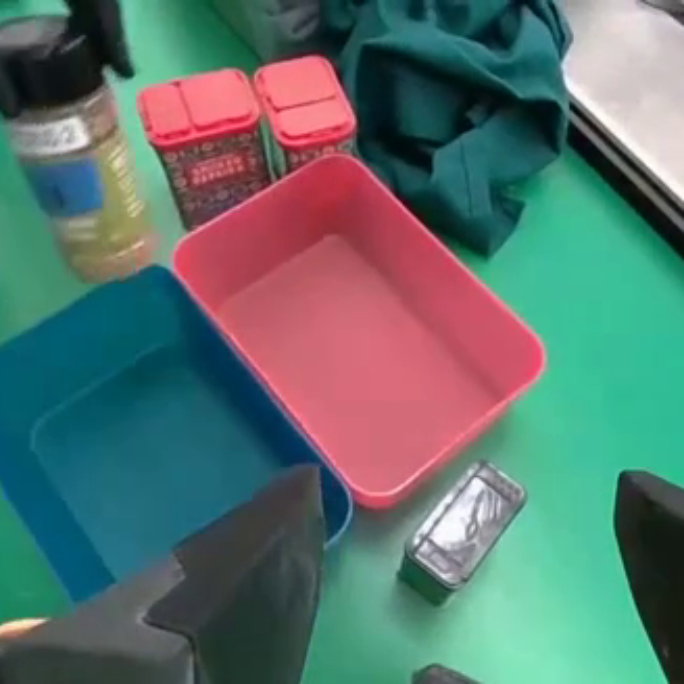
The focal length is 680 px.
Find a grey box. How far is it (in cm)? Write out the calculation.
Pixel: (463, 522)
Edges: (431, 511), (488, 553)
Size in the image = sqrt((488 - 431)^2 + (553 - 511)^2) = 71 px
Physical size ≈ 3.1 cm
Distance = focal length * physical size / size in the image = 680 * 3.1 / 71 = 29.7 cm
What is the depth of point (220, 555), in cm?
7.4
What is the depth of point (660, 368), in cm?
43.3
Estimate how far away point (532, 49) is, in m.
0.463
